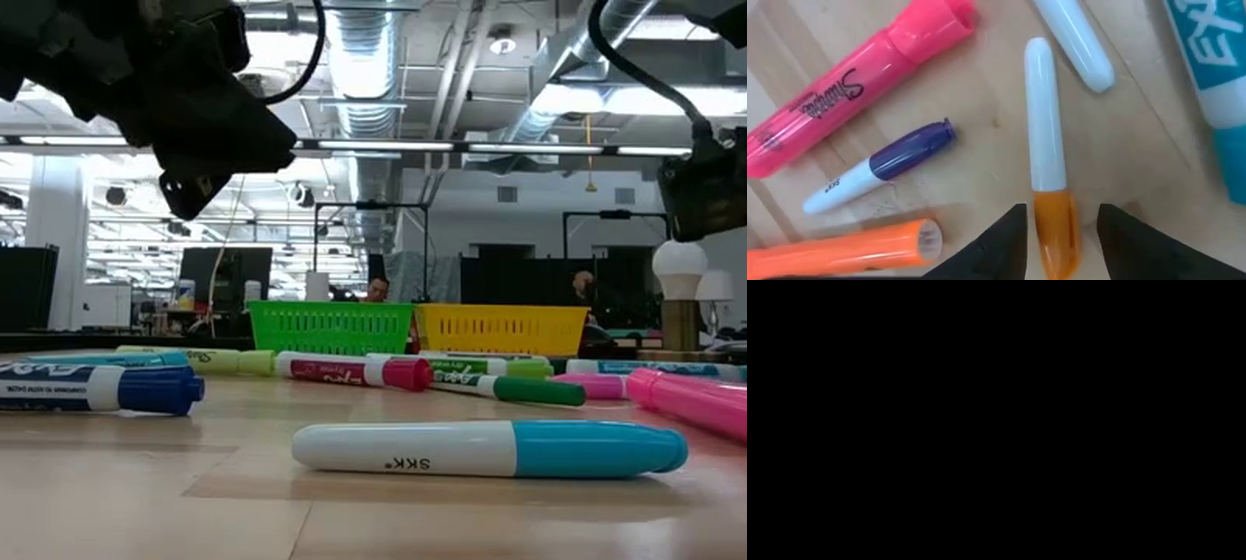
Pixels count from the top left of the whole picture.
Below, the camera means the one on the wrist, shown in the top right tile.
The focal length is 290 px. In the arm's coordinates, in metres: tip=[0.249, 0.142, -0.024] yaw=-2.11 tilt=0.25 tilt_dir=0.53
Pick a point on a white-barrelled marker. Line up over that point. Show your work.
White-barrelled marker: pixel (1041, 117)
Where the gripper would land: (1064, 214)
Offset right in the image ~ -0.007 m
Offset up in the image ~ 0.037 m
Image right, in the arm's axes = (cos(yaw), sin(yaw)) = (cos(-2.11), sin(-2.11)) = (-0.513, -0.858)
Image up, in the arm's axes = (-sin(yaw), cos(yaw)) = (0.858, -0.513)
Move = offset right * image right + offset up * image up = -0.007 * (-0.513, -0.858) + 0.037 * (0.858, -0.513) = (0.035, -0.013) m
Target = tip + move = (0.249, 0.142) + (0.035, -0.013) = (0.284, 0.129) m
Length of the move = sqrt(0.035**2 + (-0.013)**2) = 0.037 m
Lined up to begin with (within 0.02 m)? 0.037 >= 0.02, so no
